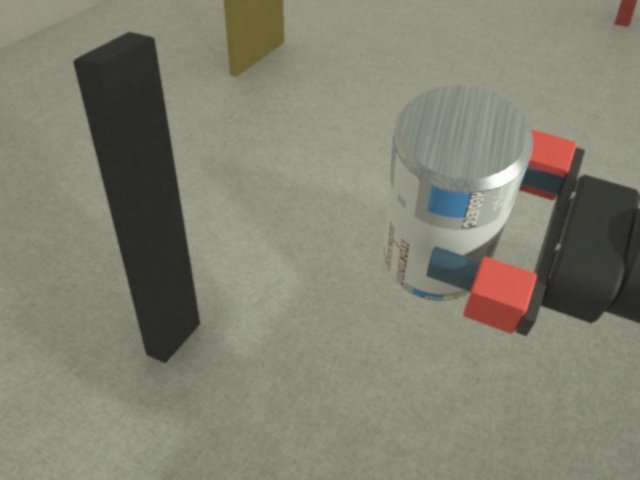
### Depth estimate for the spot at 485,235, please. In cm, please. Return JSON.
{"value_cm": 32.7}

### the spot at 34,47 vs the can located at 451,181, which is further away
Return JSON.
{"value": "spot at 34,47"}

### Seen from the camera, which is farther off, the spot at 425,215 or the spot at 526,180? Return JSON.
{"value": "spot at 526,180"}

### depth of the spot at 287,78
In cm, please. Return JSON.
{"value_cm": 251.8}

### Depth-wise, the spot at 536,42 or the spot at 234,431: which comes first? Return JSON.
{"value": "spot at 234,431"}

